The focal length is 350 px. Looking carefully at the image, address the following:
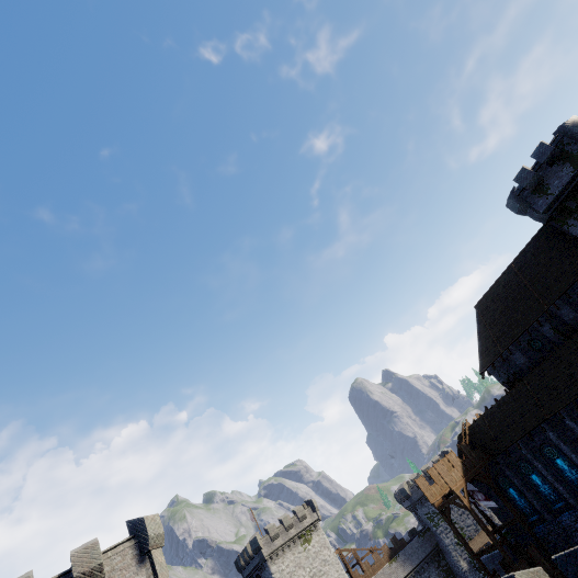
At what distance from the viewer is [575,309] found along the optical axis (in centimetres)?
2765

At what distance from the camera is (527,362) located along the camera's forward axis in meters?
31.2

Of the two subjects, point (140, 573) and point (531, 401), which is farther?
point (531, 401)

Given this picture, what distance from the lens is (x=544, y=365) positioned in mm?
28753

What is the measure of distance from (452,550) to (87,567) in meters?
56.3

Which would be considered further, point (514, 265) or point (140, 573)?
point (514, 265)

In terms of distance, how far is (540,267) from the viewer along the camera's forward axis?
30.4m

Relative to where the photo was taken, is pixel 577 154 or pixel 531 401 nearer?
pixel 577 154

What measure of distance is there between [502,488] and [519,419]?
7.44 m

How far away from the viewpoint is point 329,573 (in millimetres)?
51199

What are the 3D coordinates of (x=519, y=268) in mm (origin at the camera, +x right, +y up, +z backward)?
(22525, 2066, -32729)

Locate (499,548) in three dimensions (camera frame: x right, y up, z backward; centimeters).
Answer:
(1586, -1939, -2585)

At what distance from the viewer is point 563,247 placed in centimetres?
2862

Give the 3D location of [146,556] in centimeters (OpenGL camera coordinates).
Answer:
(-814, -1547, -2136)

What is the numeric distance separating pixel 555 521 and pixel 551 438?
7.42m

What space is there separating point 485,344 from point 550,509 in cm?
1440

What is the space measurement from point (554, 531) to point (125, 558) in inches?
1283

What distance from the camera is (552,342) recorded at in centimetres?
2941

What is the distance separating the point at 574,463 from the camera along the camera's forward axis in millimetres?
26869

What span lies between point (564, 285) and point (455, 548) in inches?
1919

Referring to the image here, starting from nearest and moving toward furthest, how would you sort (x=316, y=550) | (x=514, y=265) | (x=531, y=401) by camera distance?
1. (x=531, y=401)
2. (x=514, y=265)
3. (x=316, y=550)

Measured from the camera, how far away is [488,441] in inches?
1288

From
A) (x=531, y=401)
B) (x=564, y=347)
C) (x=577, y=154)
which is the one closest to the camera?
(x=577, y=154)
